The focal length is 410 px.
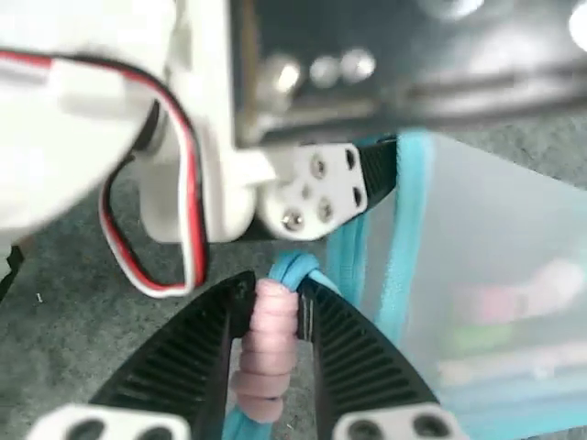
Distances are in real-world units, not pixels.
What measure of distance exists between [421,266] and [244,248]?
4.00 inches

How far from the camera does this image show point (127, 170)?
213 mm

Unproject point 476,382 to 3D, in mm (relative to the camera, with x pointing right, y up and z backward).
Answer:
(100, -93, -238)

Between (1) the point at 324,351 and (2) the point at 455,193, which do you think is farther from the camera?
(2) the point at 455,193

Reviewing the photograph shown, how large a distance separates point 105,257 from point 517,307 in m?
0.23

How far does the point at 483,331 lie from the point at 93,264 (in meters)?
0.22

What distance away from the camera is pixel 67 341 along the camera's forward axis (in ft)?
0.64

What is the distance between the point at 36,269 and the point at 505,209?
0.26 metres

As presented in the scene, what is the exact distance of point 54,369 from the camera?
0.635 ft

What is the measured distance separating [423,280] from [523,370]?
0.272 ft

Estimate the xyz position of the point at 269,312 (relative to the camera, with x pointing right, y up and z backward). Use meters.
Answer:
(-0.009, -0.026, -0.116)

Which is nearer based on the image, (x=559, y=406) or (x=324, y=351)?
(x=324, y=351)

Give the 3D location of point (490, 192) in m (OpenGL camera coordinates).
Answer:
(0.116, 0.017, -0.255)

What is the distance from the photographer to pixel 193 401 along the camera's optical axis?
80mm

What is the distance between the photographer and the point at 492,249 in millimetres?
251

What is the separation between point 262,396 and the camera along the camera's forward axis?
0.12m

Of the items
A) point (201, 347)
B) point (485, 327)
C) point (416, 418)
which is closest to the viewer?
point (416, 418)

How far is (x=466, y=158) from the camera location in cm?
25.5

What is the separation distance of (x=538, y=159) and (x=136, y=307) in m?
0.26

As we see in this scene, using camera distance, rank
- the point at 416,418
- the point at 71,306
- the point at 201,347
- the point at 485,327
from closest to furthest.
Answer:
the point at 416,418 → the point at 201,347 → the point at 71,306 → the point at 485,327

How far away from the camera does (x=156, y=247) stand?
0.688 ft

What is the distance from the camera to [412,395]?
81mm
